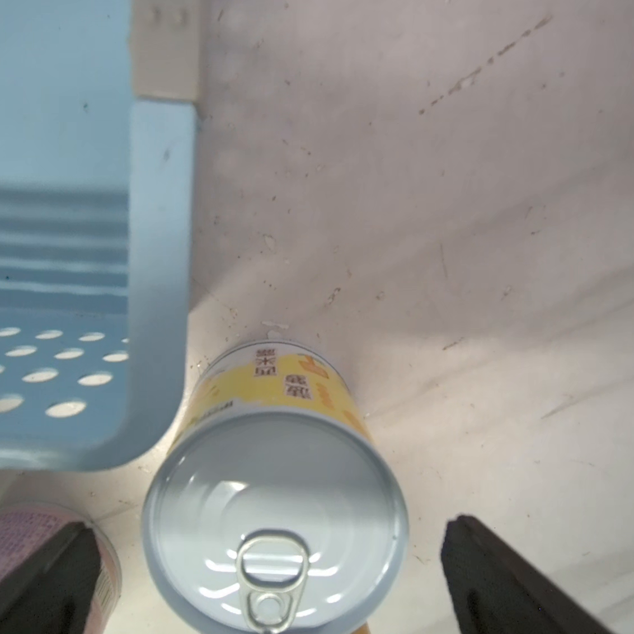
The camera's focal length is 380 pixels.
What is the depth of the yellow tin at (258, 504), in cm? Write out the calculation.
Physical size ≈ 7.4 cm
Edges: (144, 504), (405, 504)
Apparent size = 405 − 144 = 261 px
Depth = focal length × physical size / apparent size = 380 × 7.4 / 261 = 10.8 cm
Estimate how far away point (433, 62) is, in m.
0.138
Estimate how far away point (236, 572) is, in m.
0.109
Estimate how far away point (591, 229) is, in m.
0.151
